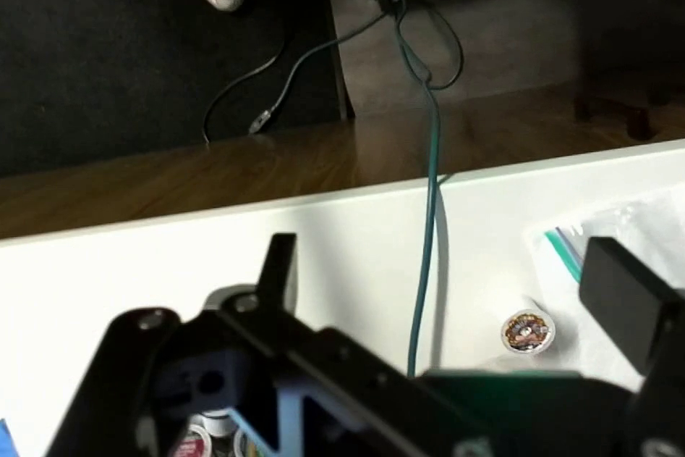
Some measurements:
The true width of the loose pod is 4.9 centimetres.
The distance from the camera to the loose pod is 49.8 centimetres.
